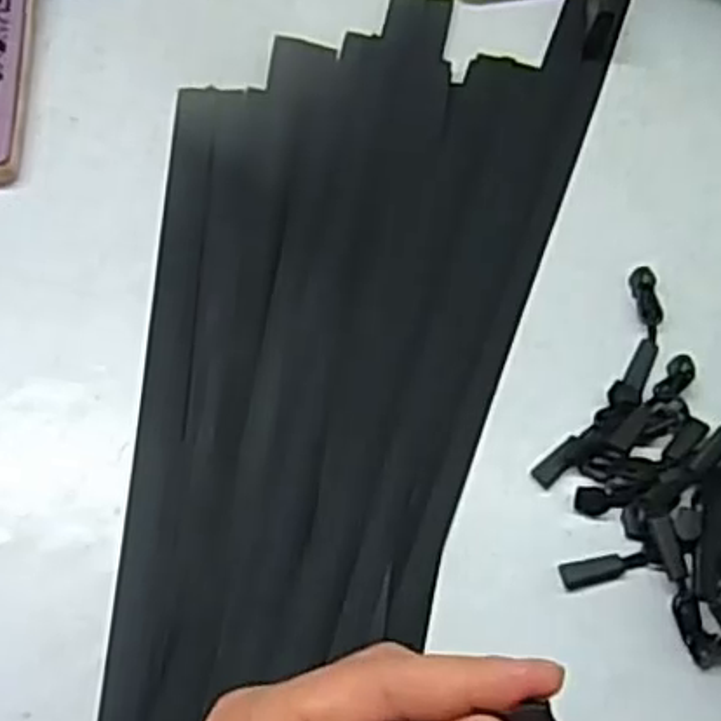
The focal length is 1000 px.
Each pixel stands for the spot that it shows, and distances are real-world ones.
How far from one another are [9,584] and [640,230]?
0.299 meters

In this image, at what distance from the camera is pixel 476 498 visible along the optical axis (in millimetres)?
395

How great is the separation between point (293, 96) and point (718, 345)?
0.705ft

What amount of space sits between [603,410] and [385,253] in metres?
0.111

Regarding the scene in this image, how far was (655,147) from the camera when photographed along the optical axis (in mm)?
462

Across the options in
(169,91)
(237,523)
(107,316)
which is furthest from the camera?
(169,91)

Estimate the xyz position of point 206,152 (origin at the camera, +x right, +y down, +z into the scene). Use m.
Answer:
(-0.070, -0.094, 0.446)

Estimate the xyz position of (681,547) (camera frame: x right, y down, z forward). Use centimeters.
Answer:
(12.1, 7.1, 38.3)

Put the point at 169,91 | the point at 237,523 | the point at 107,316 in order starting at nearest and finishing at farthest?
the point at 237,523
the point at 107,316
the point at 169,91

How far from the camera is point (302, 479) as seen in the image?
38.6 cm

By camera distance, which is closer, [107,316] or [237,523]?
[237,523]

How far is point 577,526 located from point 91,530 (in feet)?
0.614

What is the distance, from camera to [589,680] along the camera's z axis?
37.3 centimetres

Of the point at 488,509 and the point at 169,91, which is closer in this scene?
the point at 488,509

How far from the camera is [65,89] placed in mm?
459

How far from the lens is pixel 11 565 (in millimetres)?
376

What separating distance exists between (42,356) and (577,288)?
0.744ft

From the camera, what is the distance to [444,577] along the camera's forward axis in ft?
1.255

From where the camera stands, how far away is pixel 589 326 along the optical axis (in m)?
0.422

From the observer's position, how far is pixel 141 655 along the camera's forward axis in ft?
1.195

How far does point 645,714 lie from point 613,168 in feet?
0.768

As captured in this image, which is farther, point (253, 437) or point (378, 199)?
point (378, 199)

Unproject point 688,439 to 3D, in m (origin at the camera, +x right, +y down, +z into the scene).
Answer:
(0.131, 0.031, 0.403)
